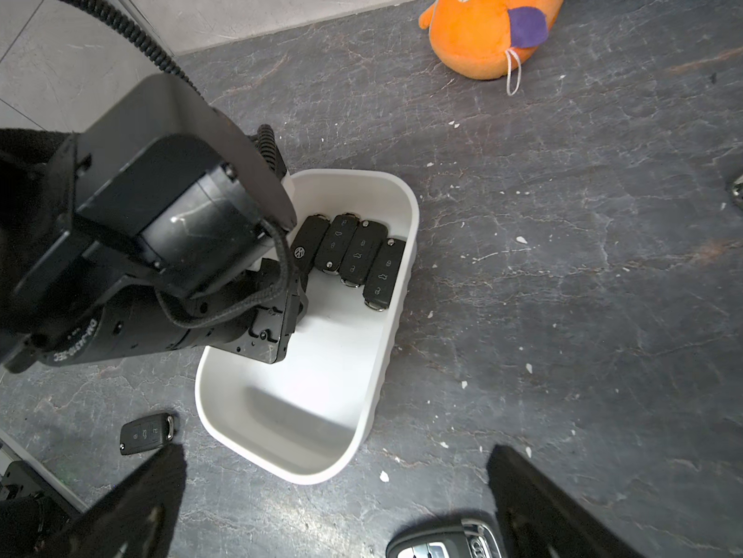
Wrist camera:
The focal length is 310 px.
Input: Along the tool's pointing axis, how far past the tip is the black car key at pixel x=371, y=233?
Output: Still 24.1 cm.
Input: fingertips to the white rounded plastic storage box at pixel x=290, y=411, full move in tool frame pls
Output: It's 5.0 cm to the left, 15.5 cm down and 15.5 cm forward in the gripper's frame.
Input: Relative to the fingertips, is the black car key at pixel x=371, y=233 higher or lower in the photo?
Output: The black car key at pixel x=371, y=233 is higher in the photo.
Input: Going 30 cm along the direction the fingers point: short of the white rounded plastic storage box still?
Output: no
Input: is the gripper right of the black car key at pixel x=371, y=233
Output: no
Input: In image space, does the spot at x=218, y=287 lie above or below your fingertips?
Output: In the photo, the spot at x=218, y=287 is above the fingertips.
